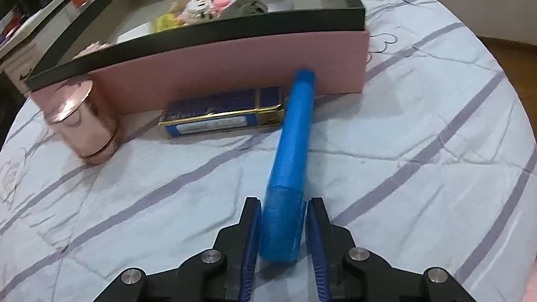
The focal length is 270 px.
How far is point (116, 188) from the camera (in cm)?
14.2
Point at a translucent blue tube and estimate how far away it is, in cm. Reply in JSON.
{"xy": [291, 159], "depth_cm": 11.6}
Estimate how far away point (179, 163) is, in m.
0.149
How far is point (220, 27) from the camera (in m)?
0.130
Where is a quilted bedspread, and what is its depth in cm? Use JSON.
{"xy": [415, 147], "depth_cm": 13.6}
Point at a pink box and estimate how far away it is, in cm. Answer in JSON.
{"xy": [244, 70], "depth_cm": 15.1}
